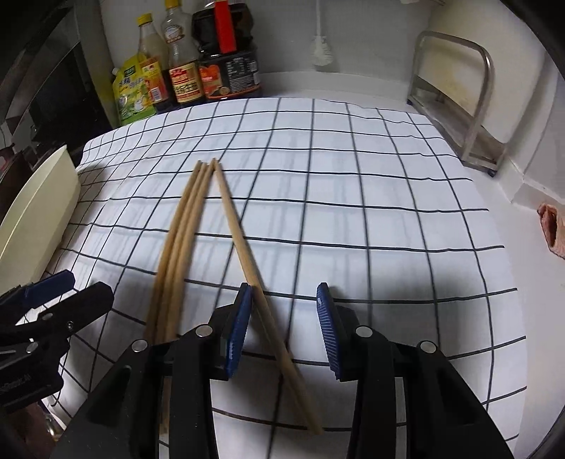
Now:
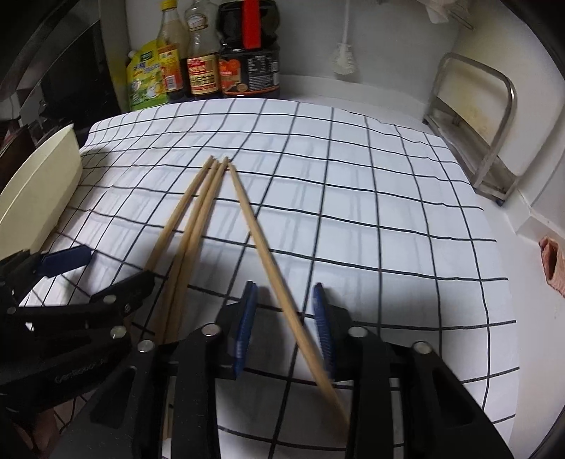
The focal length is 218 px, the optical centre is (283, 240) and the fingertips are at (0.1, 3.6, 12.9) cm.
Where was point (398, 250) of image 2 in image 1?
[386, 227]
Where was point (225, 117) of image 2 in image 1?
[211, 121]
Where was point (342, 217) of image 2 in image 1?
[327, 201]
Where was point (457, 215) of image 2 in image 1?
[445, 188]
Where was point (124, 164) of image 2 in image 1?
[119, 177]
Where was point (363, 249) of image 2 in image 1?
[349, 229]
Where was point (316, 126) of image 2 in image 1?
[298, 119]
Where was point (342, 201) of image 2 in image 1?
[326, 186]
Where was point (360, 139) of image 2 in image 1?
[342, 126]
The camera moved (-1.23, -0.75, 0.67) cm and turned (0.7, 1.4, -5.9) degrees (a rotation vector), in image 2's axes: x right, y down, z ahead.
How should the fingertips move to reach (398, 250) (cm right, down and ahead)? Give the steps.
Match in image 1: (386, 227)
Lens distortion: too large to triangulate
Estimated depth ≈ 14.6 cm
Right of the camera ≈ 8.6 cm
Down from the camera ≈ 0.7 cm
Offset = (right, down, depth) - fingertips = (8.6, 0.7, 14.6) - (0.1, 3.6, 12.9) = (8.5, -2.9, 1.7) cm
Is that point where the fingertips would close? no
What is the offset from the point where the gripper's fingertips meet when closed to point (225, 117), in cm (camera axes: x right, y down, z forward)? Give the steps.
Match in image 1: (211, 121)
Lens distortion: too large to triangulate
Estimated depth ≈ 25.7 cm
Right of the camera ≈ -8.0 cm
Down from the camera ≈ -16.9 cm
Offset = (right, down, depth) - fingertips = (-8.0, -16.9, 25.7) - (0.1, 3.6, 12.9) = (-8.1, -20.5, 12.8) cm
Is that point where the fingertips would close? no
